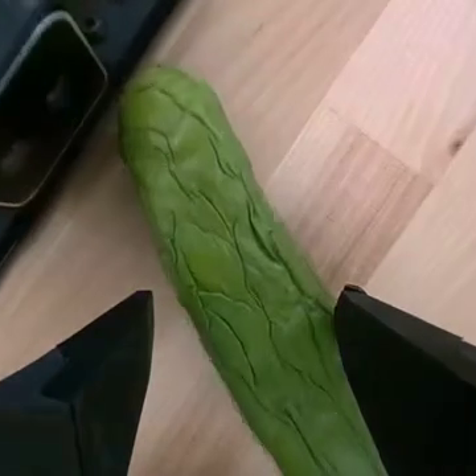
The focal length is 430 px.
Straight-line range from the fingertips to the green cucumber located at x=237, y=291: 1 centimeter.
